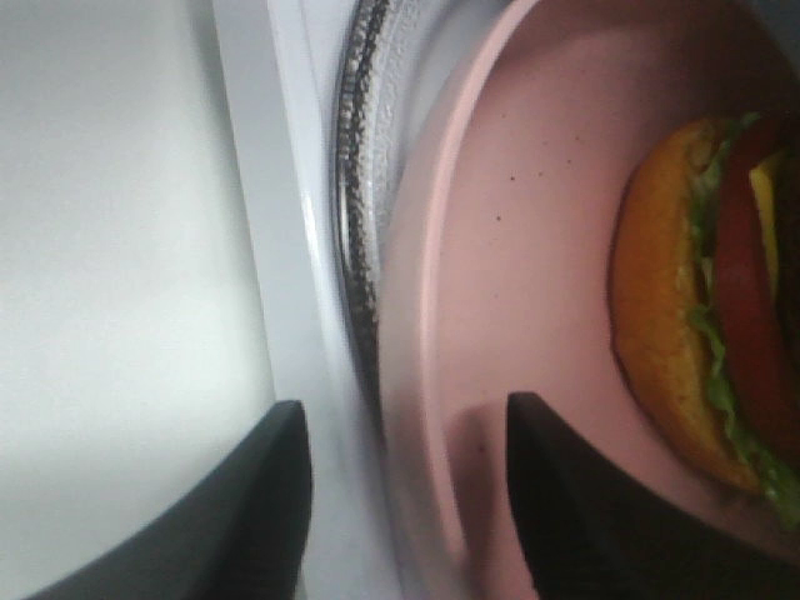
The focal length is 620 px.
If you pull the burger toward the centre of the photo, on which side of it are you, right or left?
left
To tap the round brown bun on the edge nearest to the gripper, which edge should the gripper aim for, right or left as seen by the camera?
left
